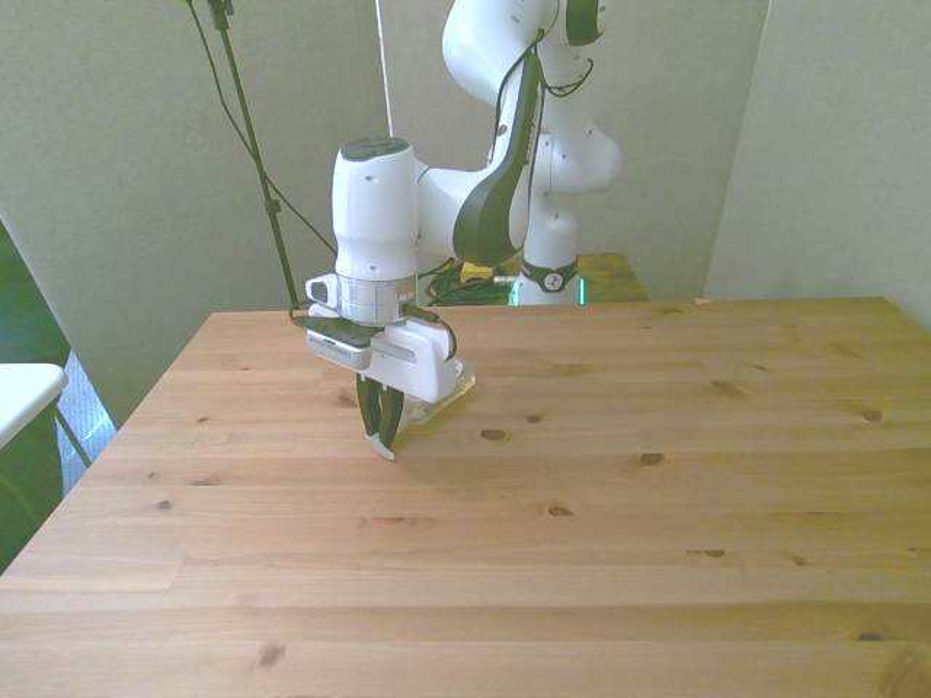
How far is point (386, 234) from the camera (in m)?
0.55
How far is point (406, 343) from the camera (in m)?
0.59
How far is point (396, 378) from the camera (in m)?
0.62
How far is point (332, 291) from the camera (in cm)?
60.6
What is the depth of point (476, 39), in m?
0.64
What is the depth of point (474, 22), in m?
0.64
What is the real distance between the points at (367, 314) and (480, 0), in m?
0.38
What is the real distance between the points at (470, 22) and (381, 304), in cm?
34.3
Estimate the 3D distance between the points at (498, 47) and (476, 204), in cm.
19.9
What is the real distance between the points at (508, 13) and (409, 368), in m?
0.42
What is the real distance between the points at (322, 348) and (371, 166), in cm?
24.4
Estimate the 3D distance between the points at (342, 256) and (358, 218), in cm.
5.0
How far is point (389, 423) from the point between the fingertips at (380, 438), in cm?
3.8
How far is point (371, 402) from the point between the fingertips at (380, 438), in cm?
5.2
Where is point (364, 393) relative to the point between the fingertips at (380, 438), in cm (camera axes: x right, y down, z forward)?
-1.5, -5.8, -2.8
